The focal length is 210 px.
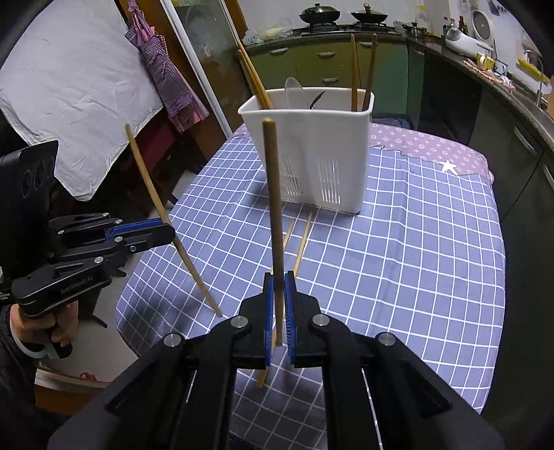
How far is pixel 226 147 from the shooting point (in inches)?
18.37

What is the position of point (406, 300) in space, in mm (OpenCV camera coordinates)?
(152, 83, 203)

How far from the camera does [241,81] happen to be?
4.410 ft

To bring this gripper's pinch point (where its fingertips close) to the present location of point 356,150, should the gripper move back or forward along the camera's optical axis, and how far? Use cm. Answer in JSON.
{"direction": "forward", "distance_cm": 6.2}

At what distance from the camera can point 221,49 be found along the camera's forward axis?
103.5 cm

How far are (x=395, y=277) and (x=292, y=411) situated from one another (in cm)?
19.6

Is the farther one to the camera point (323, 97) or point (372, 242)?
point (372, 242)

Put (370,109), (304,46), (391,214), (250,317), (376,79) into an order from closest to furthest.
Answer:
(250,317) < (370,109) < (391,214) < (304,46) < (376,79)

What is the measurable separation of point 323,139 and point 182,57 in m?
1.17

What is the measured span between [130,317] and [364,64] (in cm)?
181.4

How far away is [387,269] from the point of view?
0.23 metres

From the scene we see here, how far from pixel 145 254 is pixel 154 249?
2.5cm

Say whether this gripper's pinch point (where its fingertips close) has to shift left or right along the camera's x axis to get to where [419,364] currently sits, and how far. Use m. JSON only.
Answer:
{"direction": "right", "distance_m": 0.047}

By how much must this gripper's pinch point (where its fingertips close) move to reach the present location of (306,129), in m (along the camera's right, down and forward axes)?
(0.030, -0.134, 0.064)

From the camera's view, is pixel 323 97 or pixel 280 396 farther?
pixel 323 97

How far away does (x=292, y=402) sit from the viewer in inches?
6.87

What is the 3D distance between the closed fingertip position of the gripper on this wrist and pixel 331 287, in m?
0.13

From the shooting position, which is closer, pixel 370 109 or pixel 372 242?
pixel 370 109

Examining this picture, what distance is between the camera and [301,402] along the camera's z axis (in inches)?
6.77

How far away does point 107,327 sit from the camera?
1.11 meters

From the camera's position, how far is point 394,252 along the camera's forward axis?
0.777ft

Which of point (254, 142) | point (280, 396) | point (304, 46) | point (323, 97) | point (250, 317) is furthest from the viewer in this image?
point (304, 46)

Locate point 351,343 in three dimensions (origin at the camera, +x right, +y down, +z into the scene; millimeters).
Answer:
(27, 41, 65)

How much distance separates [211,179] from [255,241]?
19.3 centimetres

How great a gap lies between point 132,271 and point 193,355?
5.452 feet

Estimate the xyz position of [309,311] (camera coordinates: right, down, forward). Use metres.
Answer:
(0.015, 0.036, 0.087)

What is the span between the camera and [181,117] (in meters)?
1.11
